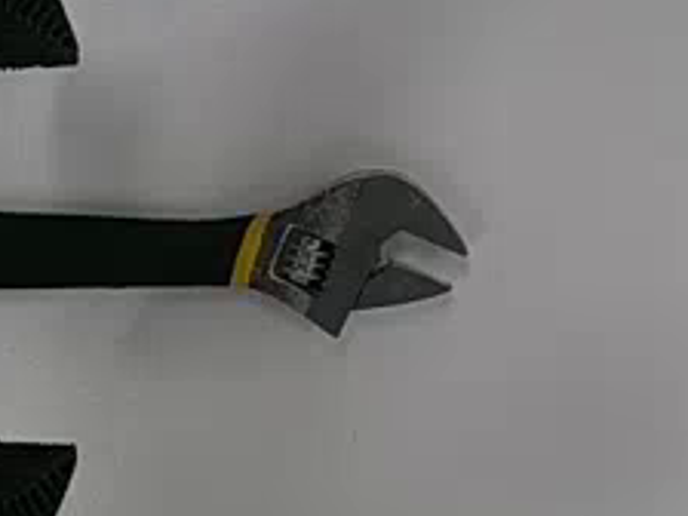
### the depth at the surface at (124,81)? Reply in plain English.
Somewhere near 198 mm.

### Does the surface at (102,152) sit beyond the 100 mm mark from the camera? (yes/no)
Yes.

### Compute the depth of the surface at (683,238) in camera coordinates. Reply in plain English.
It's roughly 206 mm from the lens.

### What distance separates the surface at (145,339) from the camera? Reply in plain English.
It's about 209 mm away.

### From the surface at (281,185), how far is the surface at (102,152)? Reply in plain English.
They're about 55 mm apart.

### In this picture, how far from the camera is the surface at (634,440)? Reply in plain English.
Close to 215 mm.

